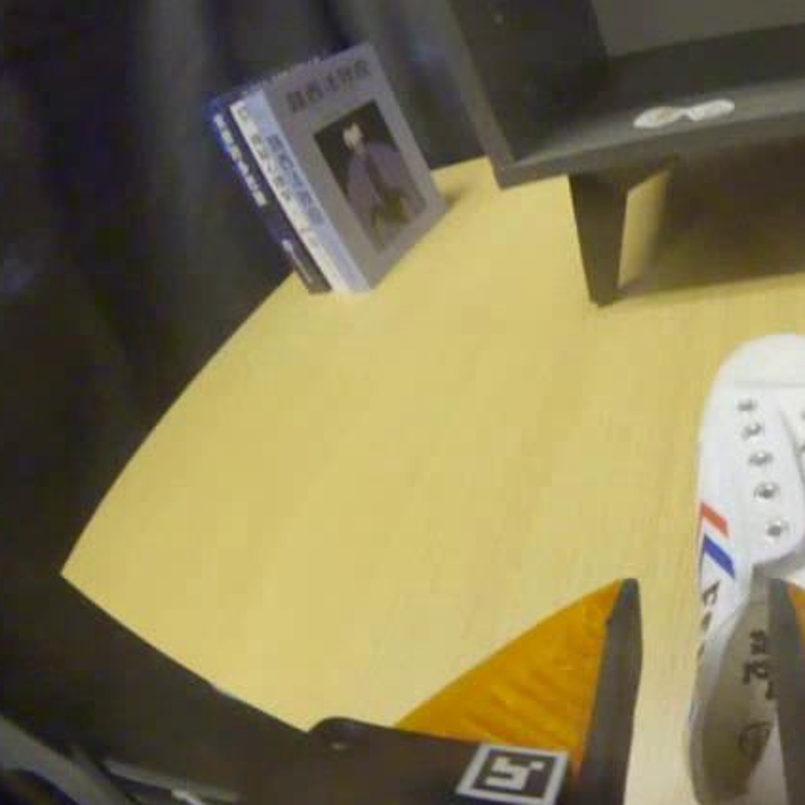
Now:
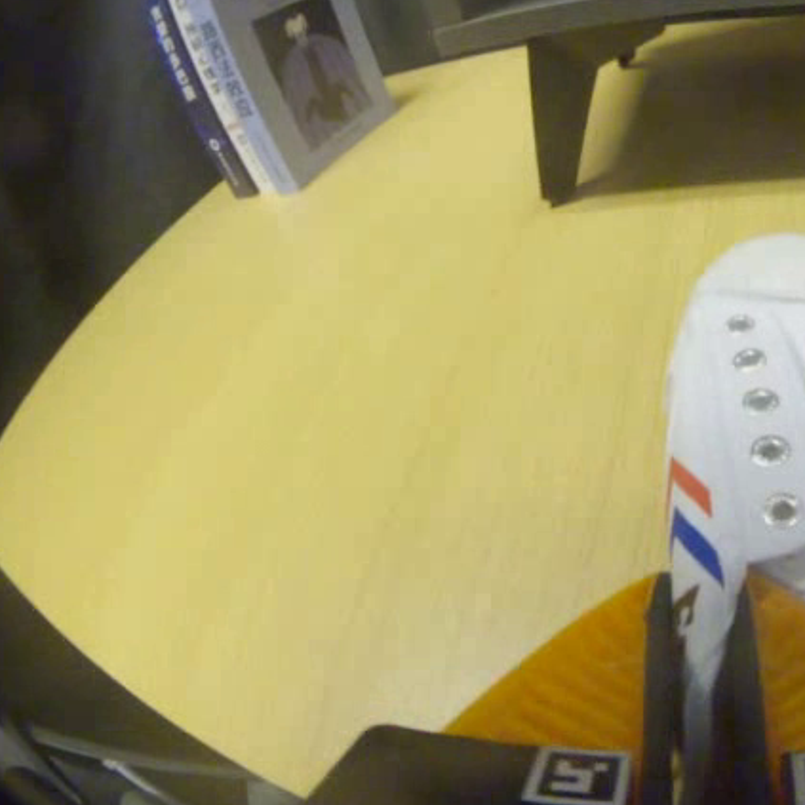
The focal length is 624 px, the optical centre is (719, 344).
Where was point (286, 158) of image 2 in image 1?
[357, 260]
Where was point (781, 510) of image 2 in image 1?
[774, 532]
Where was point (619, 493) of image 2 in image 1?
[664, 533]
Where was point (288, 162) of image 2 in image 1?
[359, 263]
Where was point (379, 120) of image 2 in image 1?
[435, 220]
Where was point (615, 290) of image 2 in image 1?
[656, 375]
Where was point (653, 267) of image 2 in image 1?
[684, 358]
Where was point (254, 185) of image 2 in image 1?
[327, 283]
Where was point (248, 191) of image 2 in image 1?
[322, 288]
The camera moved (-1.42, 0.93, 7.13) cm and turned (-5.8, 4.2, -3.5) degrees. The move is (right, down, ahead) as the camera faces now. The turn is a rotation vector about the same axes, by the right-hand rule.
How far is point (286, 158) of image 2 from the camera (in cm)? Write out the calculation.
In image 1: (357, 260)
Lens distortion: too large to triangulate
Estimated depth ≈ 39.3 cm
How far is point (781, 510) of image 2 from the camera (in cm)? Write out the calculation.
In image 1: (774, 532)
Lens distortion: too large to triangulate
Estimated depth ≈ 14.4 cm
